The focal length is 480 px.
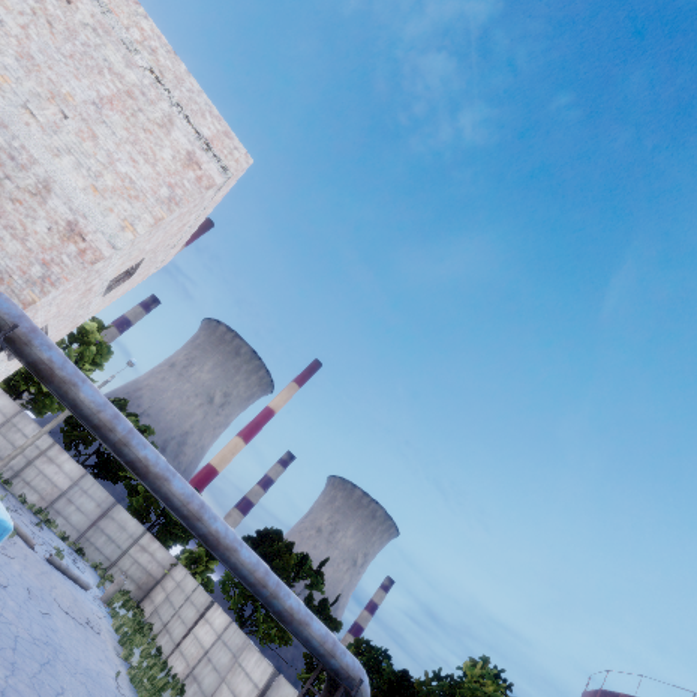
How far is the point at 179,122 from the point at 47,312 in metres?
5.88

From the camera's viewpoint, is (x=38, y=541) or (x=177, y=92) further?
(x=38, y=541)

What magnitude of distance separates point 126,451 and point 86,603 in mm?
18728

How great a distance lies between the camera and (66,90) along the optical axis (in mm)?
10770

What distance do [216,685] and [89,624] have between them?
21.0ft

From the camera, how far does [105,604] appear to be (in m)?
24.4

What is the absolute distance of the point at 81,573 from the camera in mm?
26574

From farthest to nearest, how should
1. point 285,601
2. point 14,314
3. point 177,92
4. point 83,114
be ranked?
point 177,92 → point 83,114 → point 285,601 → point 14,314

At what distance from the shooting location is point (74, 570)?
25497 mm

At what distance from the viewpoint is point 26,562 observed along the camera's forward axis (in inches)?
767

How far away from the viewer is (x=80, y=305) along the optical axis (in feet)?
47.9

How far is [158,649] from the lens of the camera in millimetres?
25856

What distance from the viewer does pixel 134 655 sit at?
66.5ft

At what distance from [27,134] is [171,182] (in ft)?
10.1

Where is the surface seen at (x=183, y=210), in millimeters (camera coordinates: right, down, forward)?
(-4347, -3603, 12429)

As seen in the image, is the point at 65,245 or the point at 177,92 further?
the point at 177,92

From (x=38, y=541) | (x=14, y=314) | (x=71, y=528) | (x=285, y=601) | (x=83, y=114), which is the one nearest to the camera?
(x=14, y=314)

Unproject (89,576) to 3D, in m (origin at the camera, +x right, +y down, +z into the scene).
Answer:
(-15.41, 13.49, 27.58)

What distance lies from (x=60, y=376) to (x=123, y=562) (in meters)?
29.8

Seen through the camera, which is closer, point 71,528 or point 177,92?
point 177,92

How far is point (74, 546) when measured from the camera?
99.2ft

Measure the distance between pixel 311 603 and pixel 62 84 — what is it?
29198 mm

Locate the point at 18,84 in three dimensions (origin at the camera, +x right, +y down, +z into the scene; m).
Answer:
(-7.22, -5.75, 10.25)
